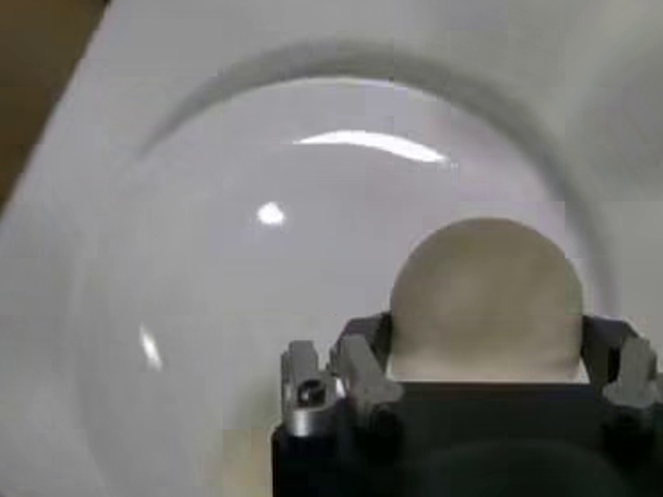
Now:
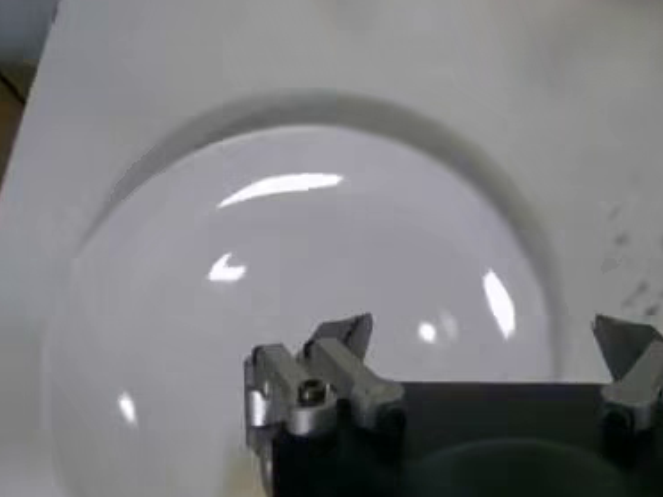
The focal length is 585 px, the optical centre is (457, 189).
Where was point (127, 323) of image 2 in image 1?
[163, 249]
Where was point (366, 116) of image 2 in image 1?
[450, 85]
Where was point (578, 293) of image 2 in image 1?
[635, 313]
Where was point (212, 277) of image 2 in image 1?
[259, 218]
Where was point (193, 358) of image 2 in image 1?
[221, 299]
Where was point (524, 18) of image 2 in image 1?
[643, 14]
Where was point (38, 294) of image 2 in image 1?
[82, 200]
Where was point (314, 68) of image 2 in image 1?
[407, 23]
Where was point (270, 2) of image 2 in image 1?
out of view
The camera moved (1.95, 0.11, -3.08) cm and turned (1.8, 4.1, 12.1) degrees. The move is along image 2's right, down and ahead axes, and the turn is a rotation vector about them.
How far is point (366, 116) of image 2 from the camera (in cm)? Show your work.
In image 1: (450, 85)
Lens distortion: small
Without the rotation = (450, 85) rotated by (-1.8, -4.1, -12.1) degrees = (389, 111)
Parallax in x = 389 - 366 = 23 px
Pixels from centre = 389 - 457 = -68 px
Depth = (focal length * move right - pixels from centre * move ahead) / parallax = (585 * 1.95 - (-68) * (-3.08)) / 23 = (1140.75 - 209.44) / 23 = 931.31 / 23 = 40.5 cm
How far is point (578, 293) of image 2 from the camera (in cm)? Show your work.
In image 1: (635, 313)
Lens distortion: small
Without the rotation = (635, 313) rotated by (-1.8, -4.1, -12.1) degrees = (615, 294)
Parallax in x = 615 - 578 = 37 px
Pixels from centre = 615 - 457 = 158 px
Depth = (focal length * move right - pixels from centre * move ahead) / parallax = (585 * 1.95 - 158 * (-3.08)) / 37 = (1140.75 - (-486.64)) / 37 = 1627.39 / 37 = 44.0 cm
